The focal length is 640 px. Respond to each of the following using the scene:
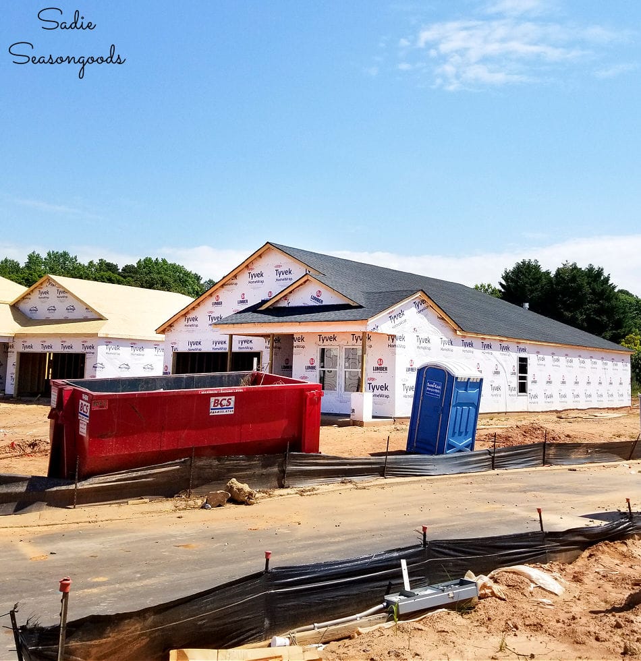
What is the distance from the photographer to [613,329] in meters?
61.8

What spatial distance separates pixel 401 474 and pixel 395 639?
7.99 meters

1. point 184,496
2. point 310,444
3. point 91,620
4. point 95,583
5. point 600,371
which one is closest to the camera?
point 91,620

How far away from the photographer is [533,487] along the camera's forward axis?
43.0ft

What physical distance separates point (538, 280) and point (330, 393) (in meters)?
47.4

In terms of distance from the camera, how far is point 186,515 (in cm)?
979

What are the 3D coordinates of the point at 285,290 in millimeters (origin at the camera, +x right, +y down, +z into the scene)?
(-1393, -1579, 25234)

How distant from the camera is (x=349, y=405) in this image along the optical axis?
2275 centimetres

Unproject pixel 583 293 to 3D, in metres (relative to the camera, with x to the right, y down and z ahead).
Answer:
(25.12, -3.51, 61.16)

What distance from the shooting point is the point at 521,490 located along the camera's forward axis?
1273 centimetres

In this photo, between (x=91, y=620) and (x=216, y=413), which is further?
(x=216, y=413)

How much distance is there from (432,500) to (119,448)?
5514mm

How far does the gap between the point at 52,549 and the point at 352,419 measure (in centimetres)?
1382

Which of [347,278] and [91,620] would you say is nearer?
[91,620]

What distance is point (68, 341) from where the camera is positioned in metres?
31.7

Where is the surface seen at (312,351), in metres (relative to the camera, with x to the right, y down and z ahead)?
(-0.31, 0.79, 23.92)

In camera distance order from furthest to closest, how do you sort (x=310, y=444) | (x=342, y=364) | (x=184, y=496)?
(x=342, y=364)
(x=310, y=444)
(x=184, y=496)

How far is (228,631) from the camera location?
5.17m

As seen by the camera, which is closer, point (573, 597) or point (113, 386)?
point (573, 597)

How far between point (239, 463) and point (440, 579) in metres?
5.38

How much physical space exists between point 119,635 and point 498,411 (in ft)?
82.5

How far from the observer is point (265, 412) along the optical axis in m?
12.3

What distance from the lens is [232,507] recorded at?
10.4 metres
